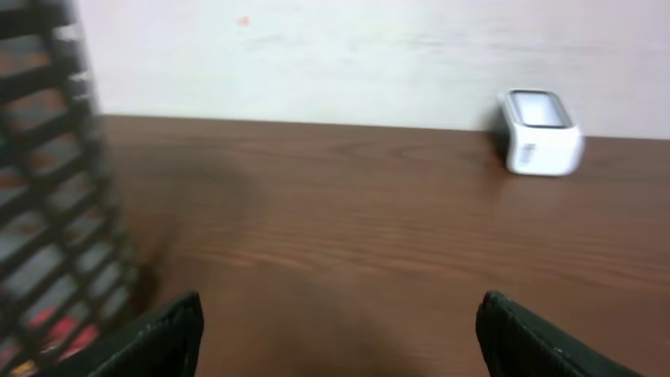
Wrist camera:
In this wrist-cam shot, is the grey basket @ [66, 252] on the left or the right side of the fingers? left
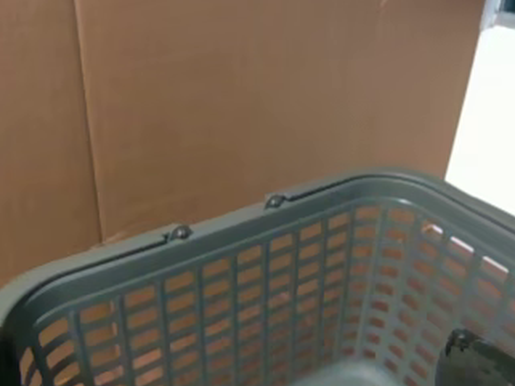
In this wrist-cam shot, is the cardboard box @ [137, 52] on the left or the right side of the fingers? left
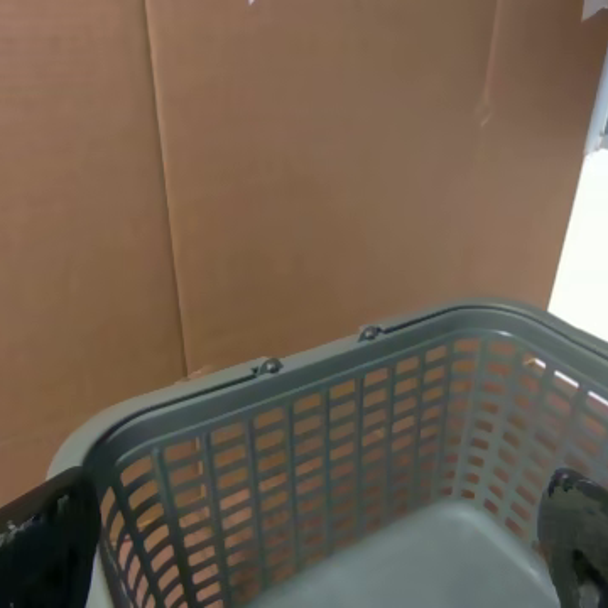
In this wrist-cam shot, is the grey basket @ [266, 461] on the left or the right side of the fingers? left
